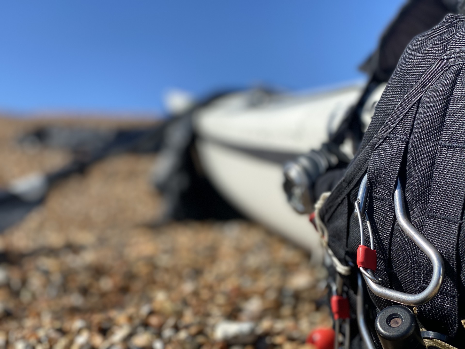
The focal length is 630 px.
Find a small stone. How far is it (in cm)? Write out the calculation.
Pixel: (234, 331)
Edge pixels: (214, 331), (253, 331)
Apparent size = 253 − 214 = 39 px
Physical size ≈ 4.9 cm
Distance from the camera = focal length × physical size ÷ apparent size = 630 × 4.9 ÷ 39 = 79.2 cm
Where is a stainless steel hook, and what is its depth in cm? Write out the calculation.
Pixel: (414, 238)
Edge pixels: (365, 174), (423, 303)
Apparent size = √((423 − 365)² + (303 − 174)²) = 141 px
Physical size ≈ 11.6 cm
Distance from the camera = focal length × physical size ÷ apparent size = 630 × 11.6 ÷ 141 = 51.8 cm
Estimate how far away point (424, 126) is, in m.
0.544
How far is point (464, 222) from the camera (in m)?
0.509
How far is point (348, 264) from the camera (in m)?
0.600
